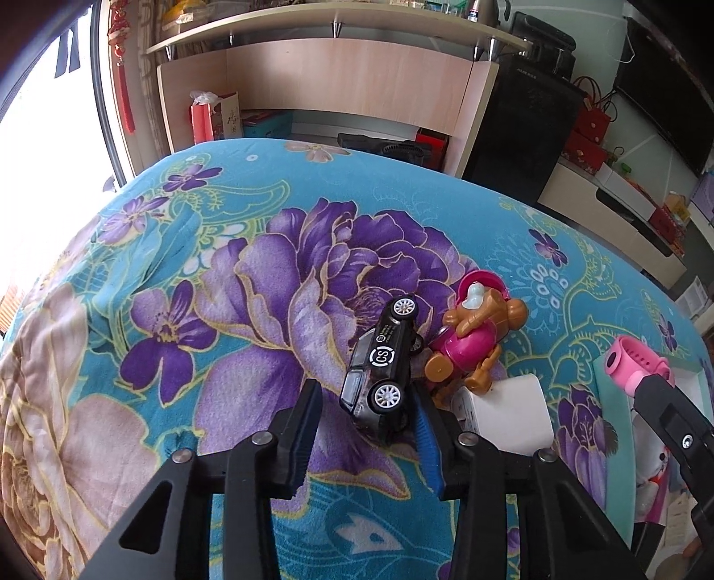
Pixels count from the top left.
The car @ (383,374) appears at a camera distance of 108 mm.
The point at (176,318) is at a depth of 132 mm.
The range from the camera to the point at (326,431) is 116 mm.
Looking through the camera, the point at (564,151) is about 866 mm away.
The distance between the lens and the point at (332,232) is 190 mm.
